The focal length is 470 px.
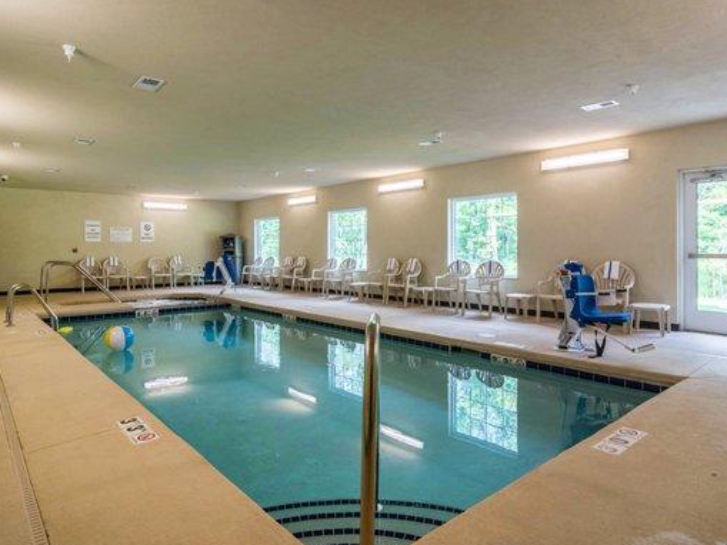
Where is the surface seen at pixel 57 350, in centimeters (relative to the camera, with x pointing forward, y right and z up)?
(451, -294, -75)

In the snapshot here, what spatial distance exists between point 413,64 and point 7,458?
143 inches

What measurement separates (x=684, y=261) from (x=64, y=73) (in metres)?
6.83

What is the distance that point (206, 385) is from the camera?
14.4ft

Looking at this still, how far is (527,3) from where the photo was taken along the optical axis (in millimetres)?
2838

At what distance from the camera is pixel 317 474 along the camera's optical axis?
2.68 metres

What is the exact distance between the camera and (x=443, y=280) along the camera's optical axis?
8.51 meters

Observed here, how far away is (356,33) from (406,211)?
6.01m

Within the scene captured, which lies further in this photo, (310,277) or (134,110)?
(310,277)

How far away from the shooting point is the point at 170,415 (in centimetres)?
362

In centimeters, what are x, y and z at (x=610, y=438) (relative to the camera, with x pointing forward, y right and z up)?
(257, 132, -89)

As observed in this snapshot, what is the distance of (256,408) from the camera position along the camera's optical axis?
12.4ft

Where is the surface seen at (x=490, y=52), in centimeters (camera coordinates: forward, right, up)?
(353, 94, 164)

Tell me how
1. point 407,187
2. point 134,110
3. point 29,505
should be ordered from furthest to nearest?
1. point 407,187
2. point 134,110
3. point 29,505

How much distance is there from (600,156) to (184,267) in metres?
10.6

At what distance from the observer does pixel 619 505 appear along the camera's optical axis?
186cm

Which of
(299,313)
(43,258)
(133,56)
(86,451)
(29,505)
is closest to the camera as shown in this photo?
(29,505)

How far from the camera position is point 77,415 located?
2746mm

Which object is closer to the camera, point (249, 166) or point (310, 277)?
point (249, 166)

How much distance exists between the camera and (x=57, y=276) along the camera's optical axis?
1123cm

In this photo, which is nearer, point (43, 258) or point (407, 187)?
point (407, 187)

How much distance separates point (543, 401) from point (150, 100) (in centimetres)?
453

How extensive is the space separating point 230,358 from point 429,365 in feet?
7.46
